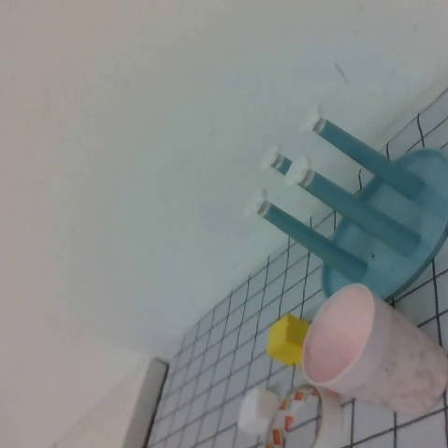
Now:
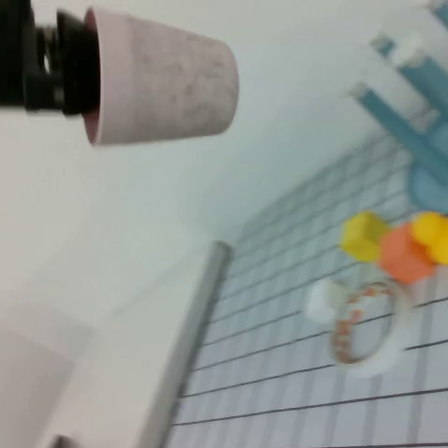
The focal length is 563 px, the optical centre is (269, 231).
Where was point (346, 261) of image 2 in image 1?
[275, 366]
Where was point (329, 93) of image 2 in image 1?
[242, 204]
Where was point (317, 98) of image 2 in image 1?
[232, 210]
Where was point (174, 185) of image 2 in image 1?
[100, 307]
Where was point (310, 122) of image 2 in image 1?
[228, 232]
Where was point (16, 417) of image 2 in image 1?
out of view
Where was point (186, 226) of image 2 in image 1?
[117, 348]
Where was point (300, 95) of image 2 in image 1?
[215, 209]
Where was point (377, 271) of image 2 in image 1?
[303, 373]
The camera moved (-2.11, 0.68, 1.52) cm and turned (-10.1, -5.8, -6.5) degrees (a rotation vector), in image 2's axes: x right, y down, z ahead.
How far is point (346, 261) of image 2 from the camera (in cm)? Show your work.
In image 1: (275, 366)
Lens distortion: small
Without the rotation = (275, 366) rotated by (10.1, 5.8, 6.5) degrees = (322, 268)
Shift in x = 322 - 346 = -24 px
Pixels from centre = 322 - 269 = 53 px
Depth = (focal length * move right - pixels from centre * move ahead) / shift = (563 * (-2.11) - 53 * 1.52) / (-24) = (-1187.93 - 80.56) / (-24) = -1268.49 / (-24) = 52.9 cm
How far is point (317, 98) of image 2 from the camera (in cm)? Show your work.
In image 1: (232, 210)
Lens distortion: small
Without the rotation = (232, 210) rotated by (10.1, 5.8, 6.5) degrees = (297, 108)
Shift in x = 297 - 317 = -20 px
Pixels from centre = 297 - 269 = 28 px
Depth = (focal length * move right - pixels from centre * move ahead) / shift = (563 * (-2.11) - 28 * 1.52) / (-20) = (-1187.93 - 42.56) / (-20) = -1230.49 / (-20) = 61.5 cm
